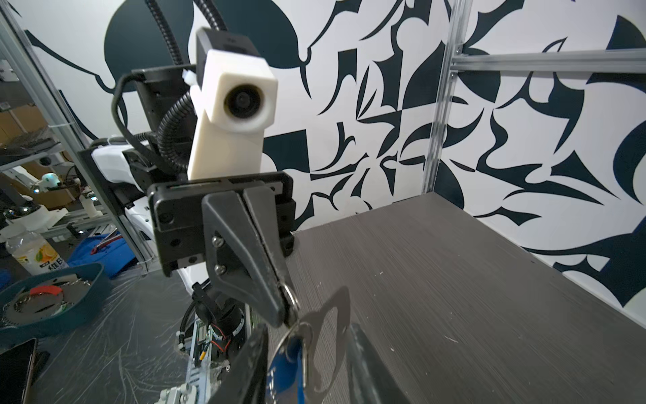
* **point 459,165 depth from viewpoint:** 77 centimetres
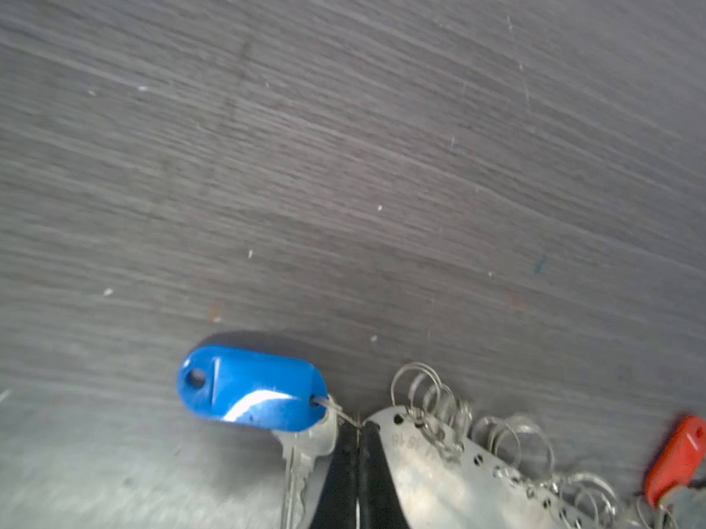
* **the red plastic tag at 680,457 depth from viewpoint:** 14 centimetres
